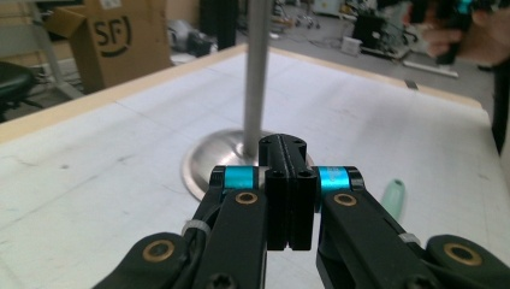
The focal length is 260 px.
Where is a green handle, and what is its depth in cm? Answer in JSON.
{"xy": [395, 198], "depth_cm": 27.0}
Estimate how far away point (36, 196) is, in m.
0.238
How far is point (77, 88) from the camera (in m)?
1.773
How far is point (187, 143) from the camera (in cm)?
32.1
